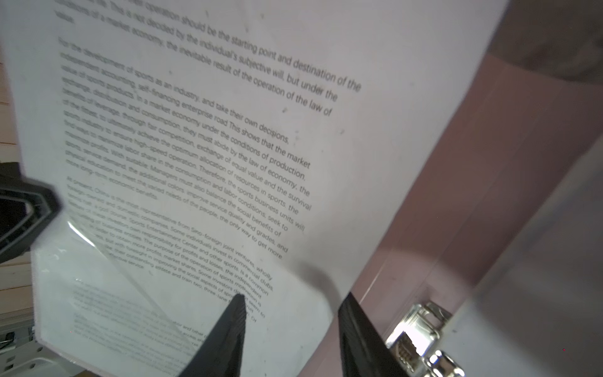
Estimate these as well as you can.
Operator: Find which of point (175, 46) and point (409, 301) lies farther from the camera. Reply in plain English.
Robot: Looks like point (409, 301).
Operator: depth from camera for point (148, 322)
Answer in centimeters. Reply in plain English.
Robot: Around 16.3 cm.
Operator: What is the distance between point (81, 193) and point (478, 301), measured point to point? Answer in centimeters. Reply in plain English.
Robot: I get 22.5 cm.
